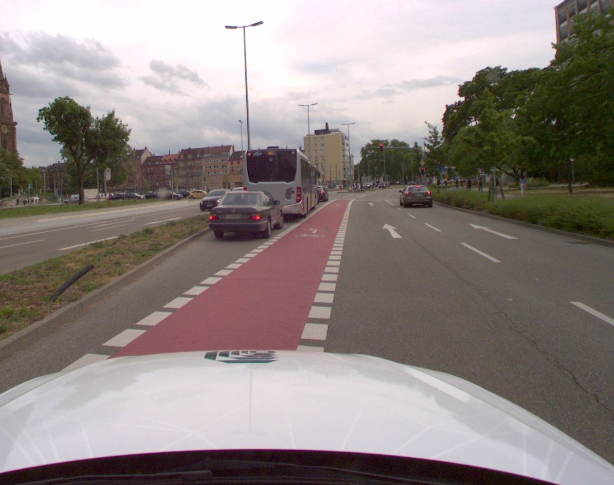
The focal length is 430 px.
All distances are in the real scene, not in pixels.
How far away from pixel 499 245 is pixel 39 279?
33.4ft

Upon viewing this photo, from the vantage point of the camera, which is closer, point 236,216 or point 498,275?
point 498,275

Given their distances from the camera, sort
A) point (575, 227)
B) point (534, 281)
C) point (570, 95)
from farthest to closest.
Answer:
point (570, 95) > point (575, 227) > point (534, 281)

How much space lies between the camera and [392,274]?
26.1 ft

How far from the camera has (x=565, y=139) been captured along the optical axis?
33.2m

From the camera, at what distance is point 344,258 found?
9.51 meters

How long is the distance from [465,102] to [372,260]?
7664 cm

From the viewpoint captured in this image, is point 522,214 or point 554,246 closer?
point 554,246

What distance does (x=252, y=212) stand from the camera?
12.2m

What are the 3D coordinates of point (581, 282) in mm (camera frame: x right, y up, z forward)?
(3950, -528, 7391)

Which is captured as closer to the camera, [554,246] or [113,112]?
[554,246]

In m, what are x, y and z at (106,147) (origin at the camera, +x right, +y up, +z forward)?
(-20.29, 9.33, 40.23)

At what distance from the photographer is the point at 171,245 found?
10.6m

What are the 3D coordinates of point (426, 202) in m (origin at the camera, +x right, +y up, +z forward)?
(7.21, 2.64, 29.06)

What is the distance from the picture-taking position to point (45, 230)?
19.8 m

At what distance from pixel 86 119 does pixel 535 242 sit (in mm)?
40329

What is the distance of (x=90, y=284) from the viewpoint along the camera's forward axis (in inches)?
236

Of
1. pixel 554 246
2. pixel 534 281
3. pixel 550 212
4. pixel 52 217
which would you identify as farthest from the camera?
pixel 52 217

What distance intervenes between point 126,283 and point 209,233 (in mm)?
7712

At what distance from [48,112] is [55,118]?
3.13ft

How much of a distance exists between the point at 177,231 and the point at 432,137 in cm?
2733

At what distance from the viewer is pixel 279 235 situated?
13777mm

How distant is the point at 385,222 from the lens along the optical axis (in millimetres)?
18838
